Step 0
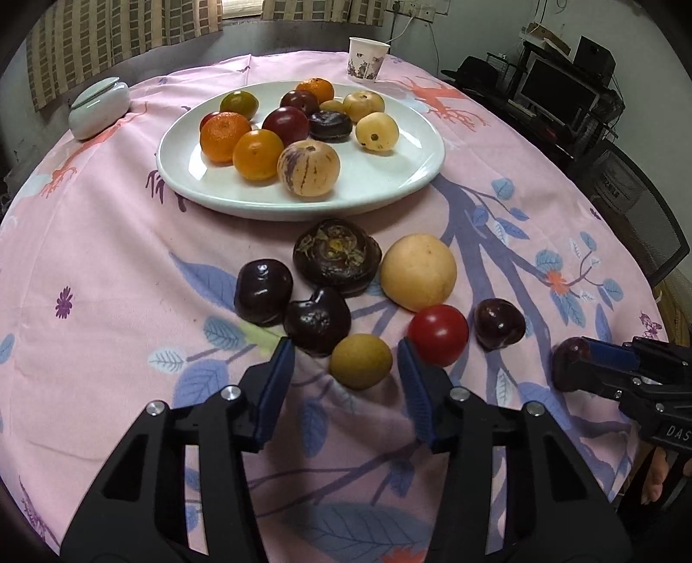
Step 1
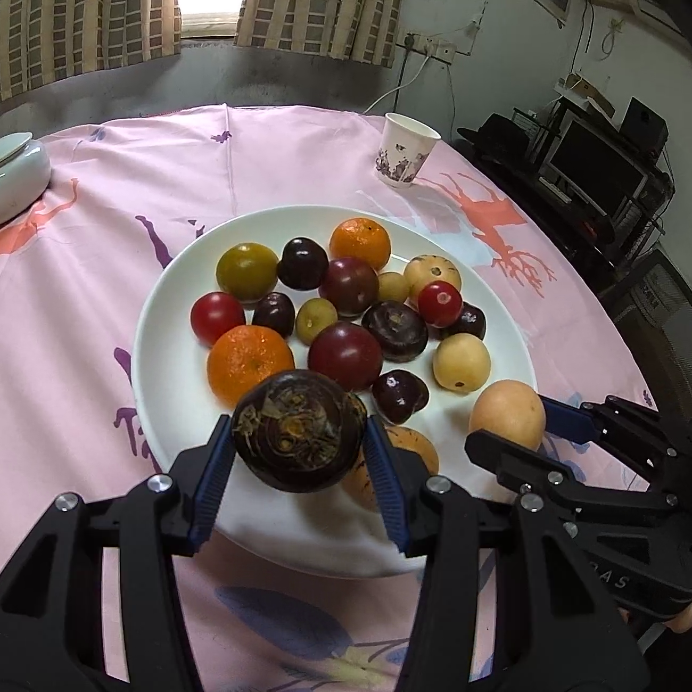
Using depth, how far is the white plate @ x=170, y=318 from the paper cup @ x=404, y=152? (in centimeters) 32.3 cm
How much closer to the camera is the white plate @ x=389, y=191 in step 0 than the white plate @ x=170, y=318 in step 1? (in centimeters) 3.2 cm
